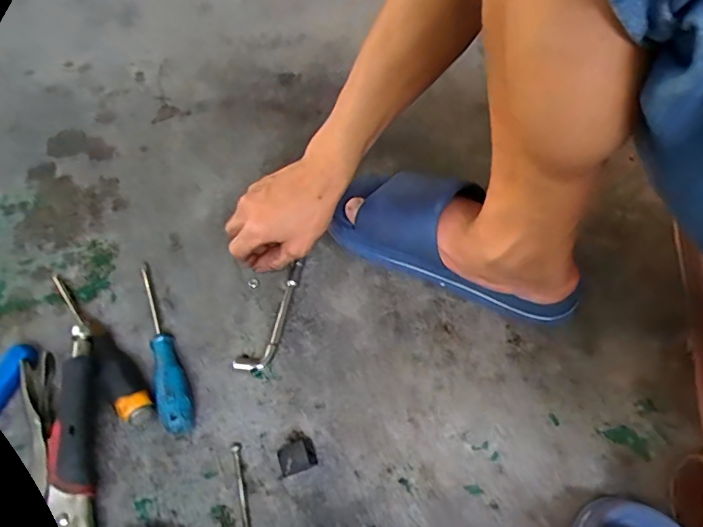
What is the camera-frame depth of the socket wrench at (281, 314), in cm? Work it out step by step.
Opposite edges: (303, 259), (236, 370)
Physical size across the view ≈ 12.9 cm
Size in pixels = √((303 - 236)² + (370 - 259)²) = 130 px
Focal length ≈ 490 px
Distance from the camera = focal length · physical size / size in pixels = 490 · 12.9 / 130 = 48.6 cm
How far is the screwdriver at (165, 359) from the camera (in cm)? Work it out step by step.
Opposite edges: (147, 262), (176, 434)
Physical size across the view ≈ 16.2 cm
Size in pixels = √((176 - 147)² + (434 - 262)²) = 174 px
Distance from the camera = focal length · physical size / size in pixels = 490 · 16.2 / 174 = 45.6 cm
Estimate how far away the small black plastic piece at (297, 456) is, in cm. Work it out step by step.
Opposite edges: (278, 462), (314, 449)
Physical size across the view ≈ 3.3 cm
Size in pixels = √((314 - 278)² + (462 - 449)²) = 38 px
Distance from the camera = focal length · physical size / size in pixels = 490 · 3.3 / 38 = 42.6 cm
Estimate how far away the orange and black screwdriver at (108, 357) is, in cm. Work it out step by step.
Opposite edges: (59, 275), (133, 424)
Physical size across the view ≈ 15.3 cm
Size in pixels = √((133 - 59)² + (424 - 275)²) = 166 px
Distance from the camera = focal length · physical size / size in pixels = 490 · 15.3 / 166 = 45.2 cm
